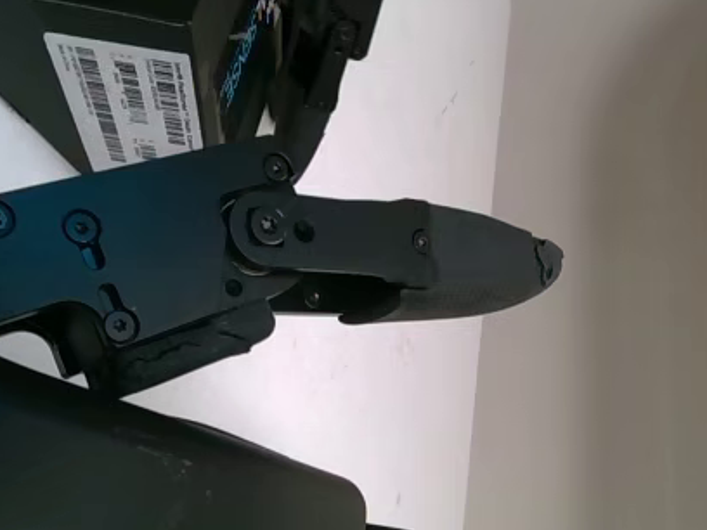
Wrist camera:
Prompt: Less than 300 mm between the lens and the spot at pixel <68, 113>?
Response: yes

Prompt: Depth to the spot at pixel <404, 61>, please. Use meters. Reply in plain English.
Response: The z-distance from the camera to the spot at pixel <404, 61> is 0.558 m.

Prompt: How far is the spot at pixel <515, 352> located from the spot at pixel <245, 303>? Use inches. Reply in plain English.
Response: The spot at pixel <515, 352> and the spot at pixel <245, 303> are 30.1 in apart.

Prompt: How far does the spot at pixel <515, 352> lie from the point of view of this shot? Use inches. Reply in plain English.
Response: The spot at pixel <515, 352> sits 32.1 in from the camera.

